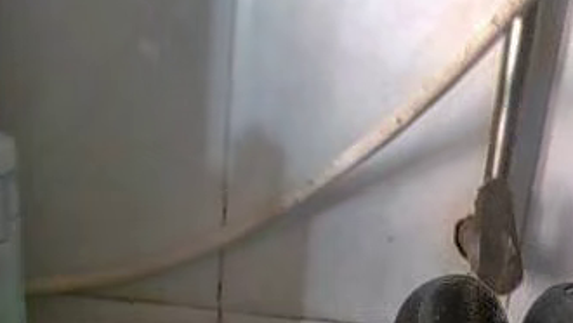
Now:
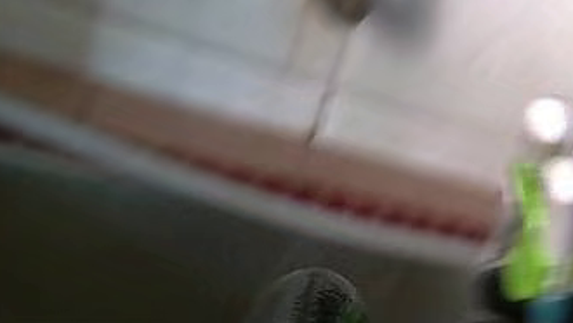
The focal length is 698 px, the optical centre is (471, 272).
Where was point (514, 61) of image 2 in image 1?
out of view
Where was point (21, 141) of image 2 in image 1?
out of view
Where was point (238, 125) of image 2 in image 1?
out of view
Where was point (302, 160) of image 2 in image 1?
out of view
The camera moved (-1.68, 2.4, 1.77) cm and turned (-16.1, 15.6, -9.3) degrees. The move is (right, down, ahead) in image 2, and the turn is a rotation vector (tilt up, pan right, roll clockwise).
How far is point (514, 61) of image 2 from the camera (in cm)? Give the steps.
Same point in image 1: out of view, so can't triangulate
Estimated depth ~ 47.9 cm
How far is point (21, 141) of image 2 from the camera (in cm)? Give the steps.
Same point in image 1: out of view, so can't triangulate
Estimated depth ~ 34.2 cm
